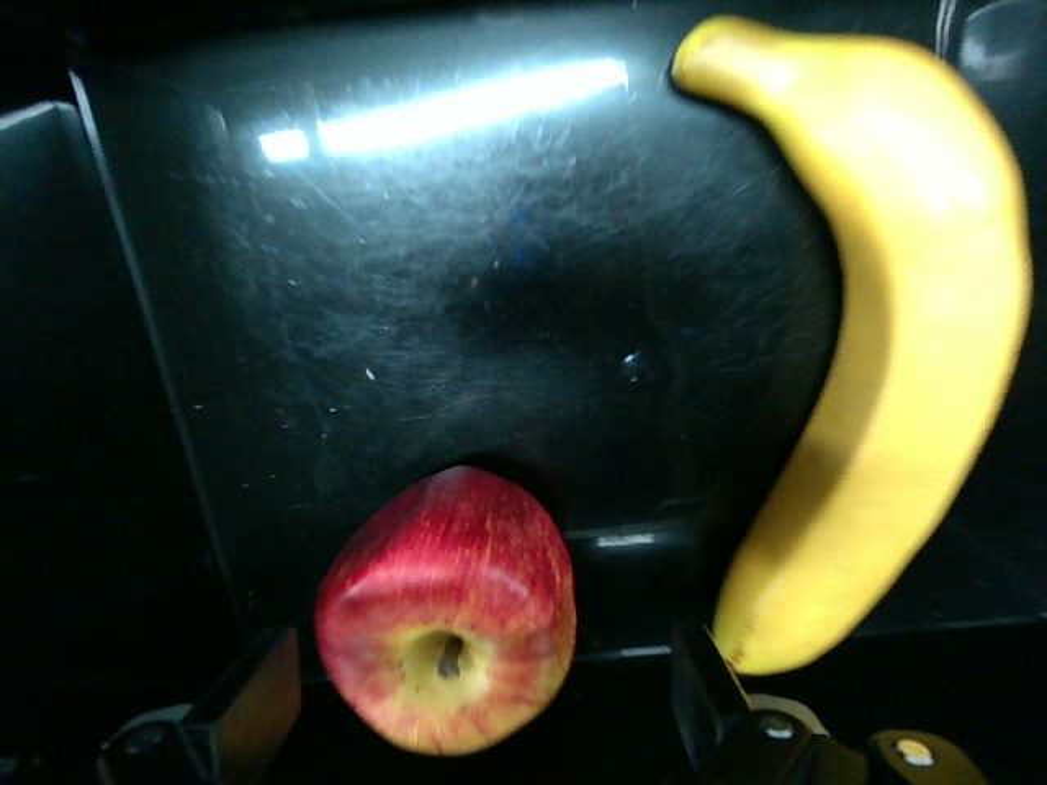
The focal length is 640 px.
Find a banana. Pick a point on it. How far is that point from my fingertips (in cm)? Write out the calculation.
Where the fingertips would meet: at (488, 639), depth ≈ 16.4 cm
Banana: at (895, 148), depth ≈ 14.8 cm
Forward = object depth - fingertip depth = 14.8 - 16.4 = -1.6 cm
Right of the fingertips ≈ 9.7 cm
Down from the fingertips ≈ -12.2 cm
Total distance = √(forward² + right² + down²) = √((-1.6)² + 9.7² + (-12.2)²) = 15.7 cm
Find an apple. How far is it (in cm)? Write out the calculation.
Location: (445, 604)
Opposite edges: (351, 705), (555, 527)
Size in pixels = √((555 - 351)² + (705 - 527)²) = 271 px
Physical size ≈ 7.0 cm
Depth = focal length × physical size / size in pixels = 640 × 7.0 / 271 = 16.5 cm
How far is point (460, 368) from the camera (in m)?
0.198
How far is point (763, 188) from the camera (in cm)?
18.0
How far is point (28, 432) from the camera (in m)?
0.157
